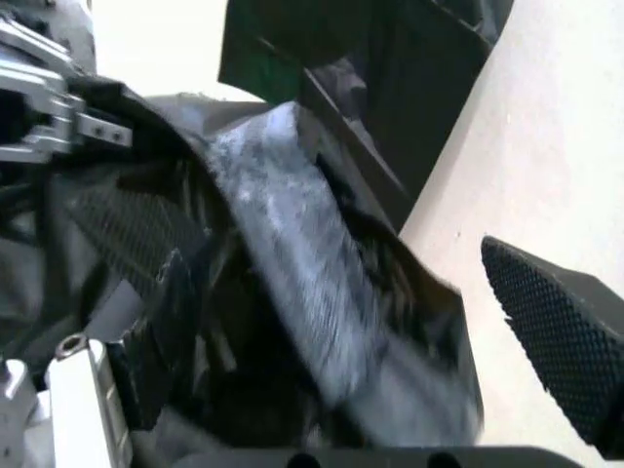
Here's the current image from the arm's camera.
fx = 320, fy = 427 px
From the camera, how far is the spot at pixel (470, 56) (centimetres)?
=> roughly 25.2 cm
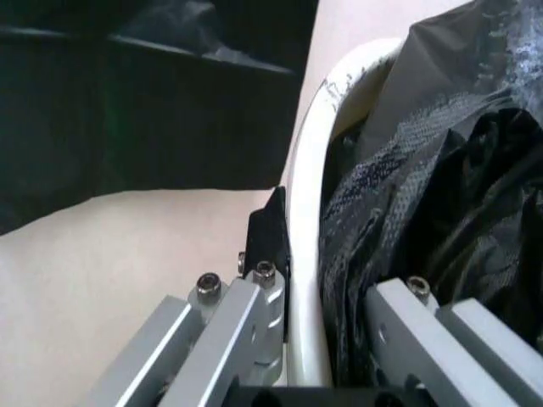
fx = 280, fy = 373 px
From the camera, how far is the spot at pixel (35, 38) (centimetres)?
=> roughly 18.6 cm
